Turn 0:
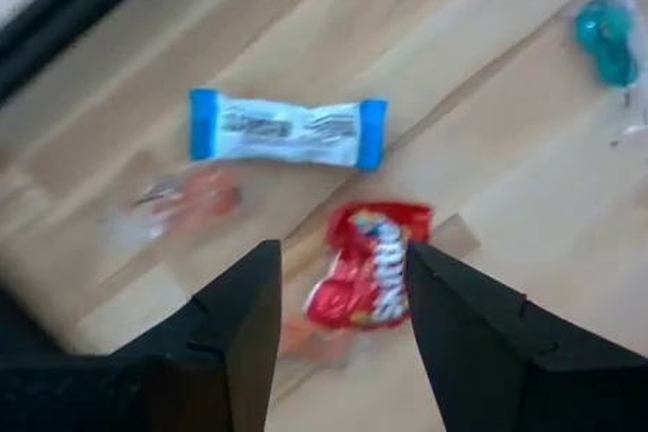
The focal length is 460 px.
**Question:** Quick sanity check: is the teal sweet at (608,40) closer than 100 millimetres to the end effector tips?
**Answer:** No

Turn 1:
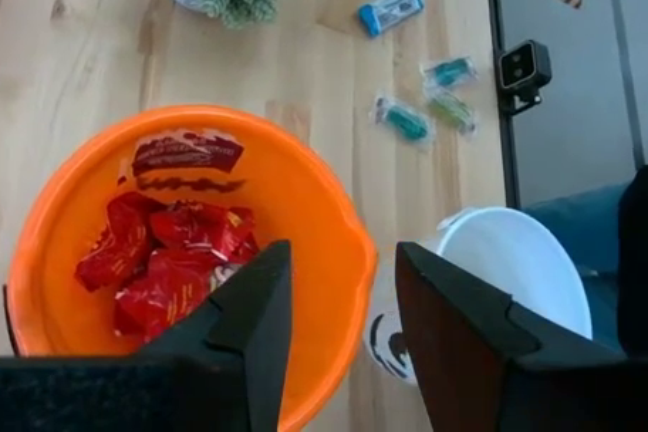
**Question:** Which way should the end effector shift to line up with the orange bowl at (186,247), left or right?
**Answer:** left

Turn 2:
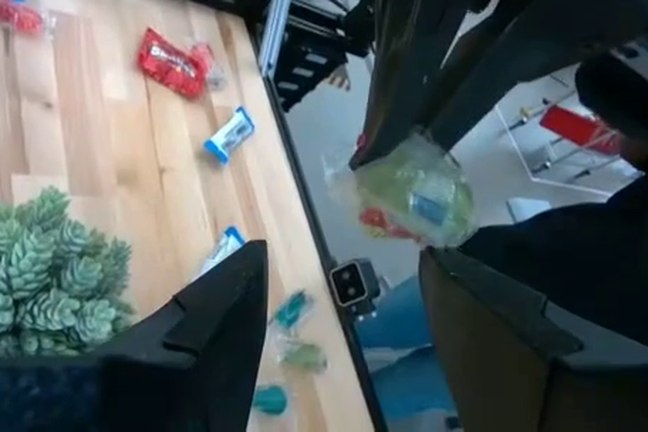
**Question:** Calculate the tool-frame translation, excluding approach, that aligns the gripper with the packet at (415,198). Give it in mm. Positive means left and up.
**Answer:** (-18, +12)

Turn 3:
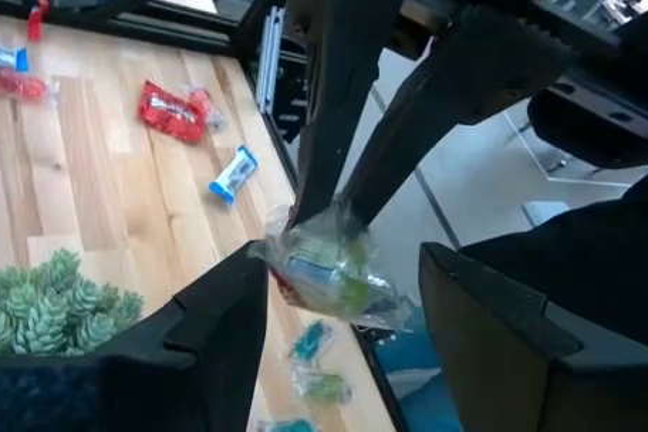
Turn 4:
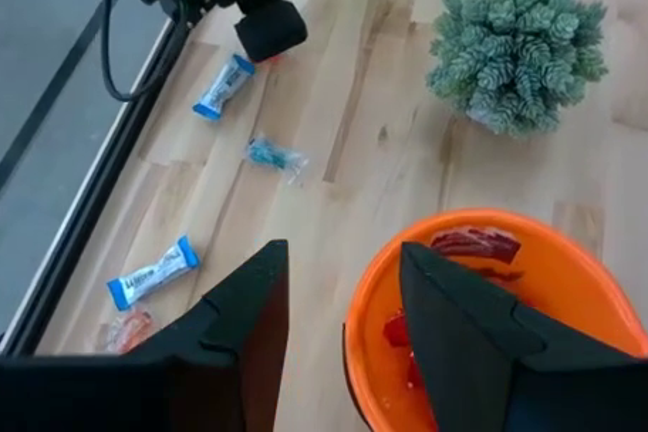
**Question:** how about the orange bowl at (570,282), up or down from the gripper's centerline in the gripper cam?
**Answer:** down

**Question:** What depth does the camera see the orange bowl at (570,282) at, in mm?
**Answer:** 293

